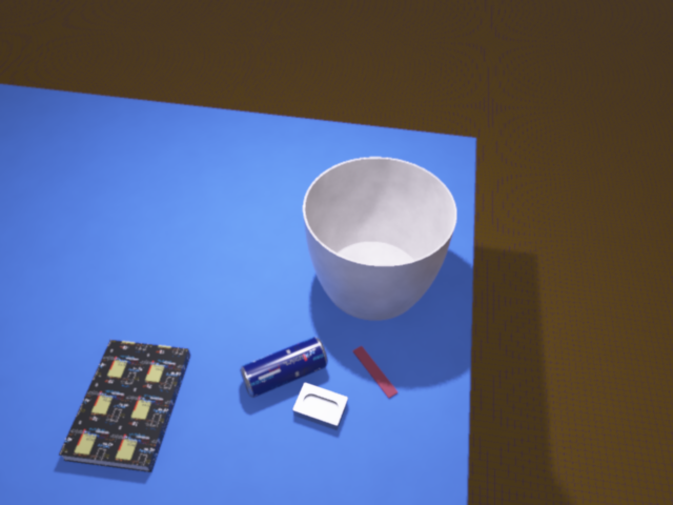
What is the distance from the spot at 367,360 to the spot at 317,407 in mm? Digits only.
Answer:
121
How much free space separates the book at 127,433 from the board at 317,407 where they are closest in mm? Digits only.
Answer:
188
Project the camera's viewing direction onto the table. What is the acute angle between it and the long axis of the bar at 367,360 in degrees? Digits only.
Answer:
34
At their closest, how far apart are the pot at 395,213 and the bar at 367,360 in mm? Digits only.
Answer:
50
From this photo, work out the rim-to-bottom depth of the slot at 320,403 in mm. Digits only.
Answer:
7
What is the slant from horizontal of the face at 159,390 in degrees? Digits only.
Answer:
0
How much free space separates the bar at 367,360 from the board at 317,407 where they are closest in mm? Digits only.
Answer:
59
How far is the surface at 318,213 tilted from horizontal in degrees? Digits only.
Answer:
84
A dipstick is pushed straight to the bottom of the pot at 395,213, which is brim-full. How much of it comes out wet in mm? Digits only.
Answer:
185
